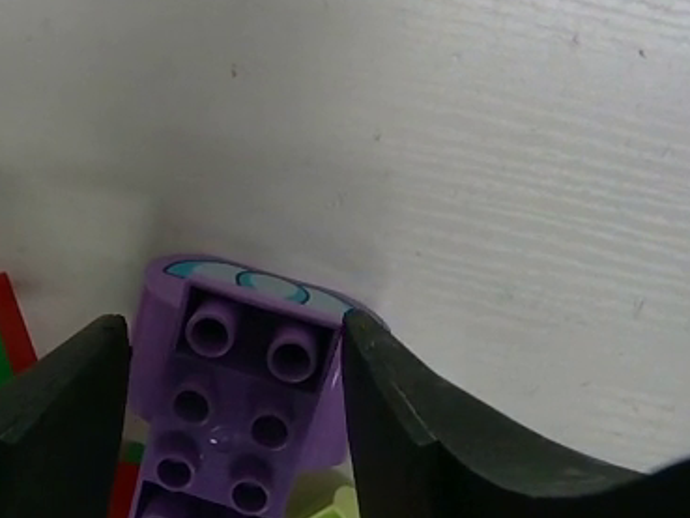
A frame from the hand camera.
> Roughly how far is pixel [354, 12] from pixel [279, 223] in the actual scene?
Around 5.7 cm, point to point.
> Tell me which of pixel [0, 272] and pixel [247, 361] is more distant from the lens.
Pixel [0, 272], I'd say.
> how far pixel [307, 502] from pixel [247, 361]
It's about 8.0 cm.
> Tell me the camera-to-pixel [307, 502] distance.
Close to 20.9 cm.
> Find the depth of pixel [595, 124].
It's 18.7 cm away.
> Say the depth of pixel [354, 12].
That's 17.8 cm.
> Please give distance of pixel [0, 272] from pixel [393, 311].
The distance is about 11.1 cm.
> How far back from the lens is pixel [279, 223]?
That's 19.5 cm.
